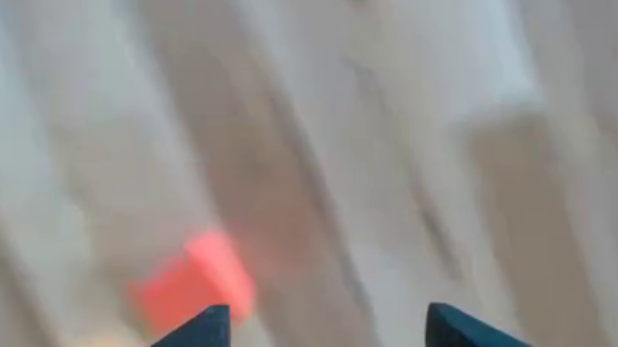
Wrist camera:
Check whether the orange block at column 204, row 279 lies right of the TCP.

No.

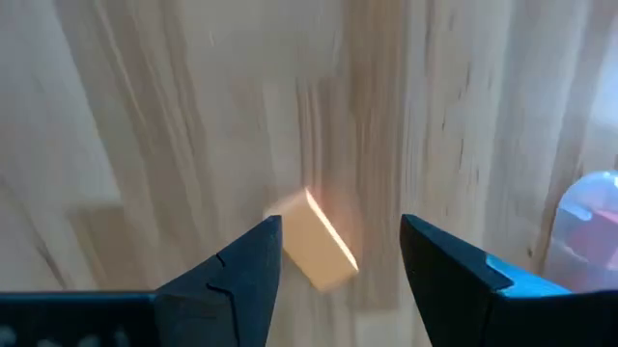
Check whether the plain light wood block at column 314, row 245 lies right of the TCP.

No.

